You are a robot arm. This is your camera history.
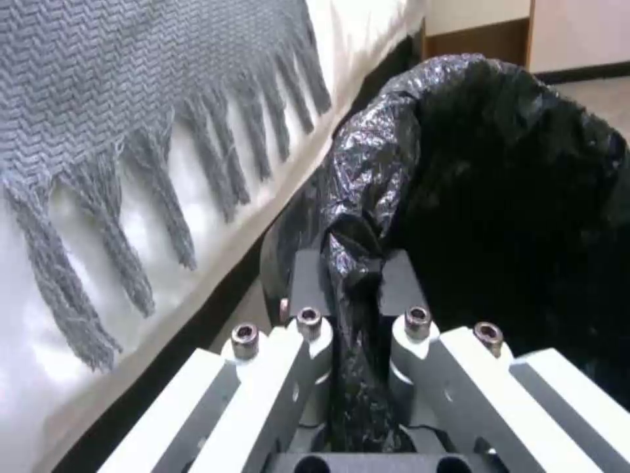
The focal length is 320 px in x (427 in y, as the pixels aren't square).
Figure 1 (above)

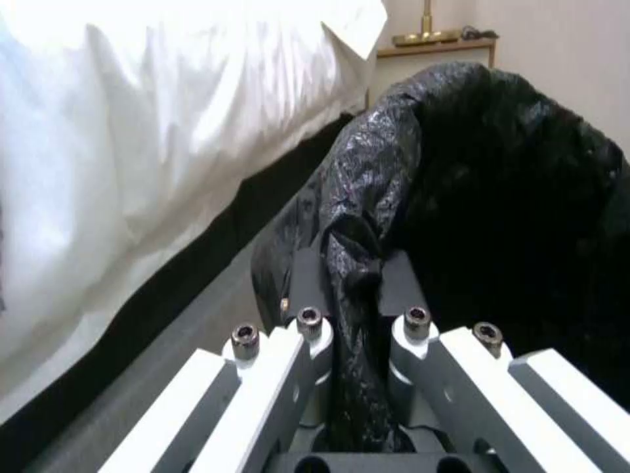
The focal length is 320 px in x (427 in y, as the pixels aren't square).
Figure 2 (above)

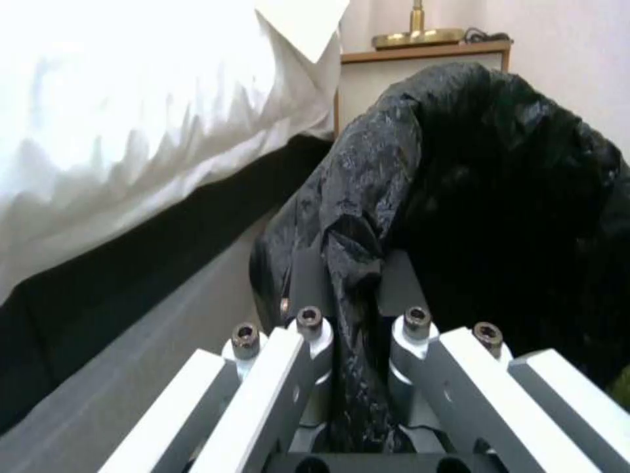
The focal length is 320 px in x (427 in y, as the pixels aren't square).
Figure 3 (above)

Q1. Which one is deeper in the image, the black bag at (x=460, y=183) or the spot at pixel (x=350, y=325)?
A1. the black bag at (x=460, y=183)

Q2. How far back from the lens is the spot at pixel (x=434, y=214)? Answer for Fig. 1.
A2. 18 cm

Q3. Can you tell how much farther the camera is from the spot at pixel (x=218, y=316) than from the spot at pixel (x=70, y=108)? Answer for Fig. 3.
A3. 33 cm

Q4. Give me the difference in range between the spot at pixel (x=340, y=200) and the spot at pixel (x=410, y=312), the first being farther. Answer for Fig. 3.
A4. 2 cm

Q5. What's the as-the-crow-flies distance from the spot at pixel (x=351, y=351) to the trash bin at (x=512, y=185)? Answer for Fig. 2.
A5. 13 cm

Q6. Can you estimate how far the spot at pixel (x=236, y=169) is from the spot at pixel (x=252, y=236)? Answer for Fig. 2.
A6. 18 cm

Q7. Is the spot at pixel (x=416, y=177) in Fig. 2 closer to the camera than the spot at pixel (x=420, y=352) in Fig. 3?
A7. nope

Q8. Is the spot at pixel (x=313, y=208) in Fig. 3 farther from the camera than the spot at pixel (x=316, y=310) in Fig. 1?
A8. yep

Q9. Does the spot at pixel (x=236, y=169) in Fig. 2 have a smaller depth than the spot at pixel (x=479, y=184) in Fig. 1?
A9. nope

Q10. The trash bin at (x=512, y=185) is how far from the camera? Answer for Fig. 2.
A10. 18 cm

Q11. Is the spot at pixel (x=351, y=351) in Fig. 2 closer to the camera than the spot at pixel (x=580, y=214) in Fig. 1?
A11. yep

